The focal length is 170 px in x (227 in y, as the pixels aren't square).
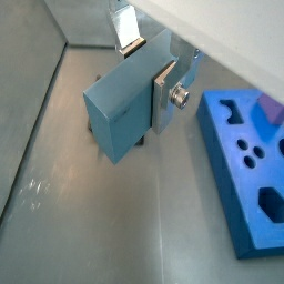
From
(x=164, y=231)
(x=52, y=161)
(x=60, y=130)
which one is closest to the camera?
(x=164, y=231)

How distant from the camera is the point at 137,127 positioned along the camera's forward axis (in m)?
0.14

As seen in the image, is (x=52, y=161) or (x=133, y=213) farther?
(x=52, y=161)

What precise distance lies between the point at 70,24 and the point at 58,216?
412 millimetres

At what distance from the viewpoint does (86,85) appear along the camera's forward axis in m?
0.43

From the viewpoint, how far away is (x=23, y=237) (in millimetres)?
259

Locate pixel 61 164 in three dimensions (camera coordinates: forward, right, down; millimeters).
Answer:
(321, -144, 32)

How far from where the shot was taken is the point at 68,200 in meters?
0.29

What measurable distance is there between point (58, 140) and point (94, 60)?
21.5 centimetres

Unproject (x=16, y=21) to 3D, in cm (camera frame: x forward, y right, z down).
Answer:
(39.7, -28.4, -20.9)

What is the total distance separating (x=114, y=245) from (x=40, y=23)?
45.9 cm

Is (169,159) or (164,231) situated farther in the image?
(169,159)

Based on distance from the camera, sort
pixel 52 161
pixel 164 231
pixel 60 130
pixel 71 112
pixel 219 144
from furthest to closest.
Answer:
pixel 71 112 → pixel 60 130 → pixel 52 161 → pixel 219 144 → pixel 164 231

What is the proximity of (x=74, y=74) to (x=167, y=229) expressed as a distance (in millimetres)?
360

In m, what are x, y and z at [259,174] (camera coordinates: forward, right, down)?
(0.265, 0.186, 0.038)

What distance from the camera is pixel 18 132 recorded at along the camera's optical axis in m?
0.32

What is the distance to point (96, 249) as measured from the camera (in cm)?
25.5

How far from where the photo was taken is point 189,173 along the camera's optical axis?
320mm

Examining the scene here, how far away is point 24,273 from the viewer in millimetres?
238

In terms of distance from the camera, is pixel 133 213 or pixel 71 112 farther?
pixel 71 112

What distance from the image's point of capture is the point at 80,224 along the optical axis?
27.1 centimetres

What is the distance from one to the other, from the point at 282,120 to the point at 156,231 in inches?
10.52

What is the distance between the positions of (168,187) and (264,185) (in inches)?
5.73
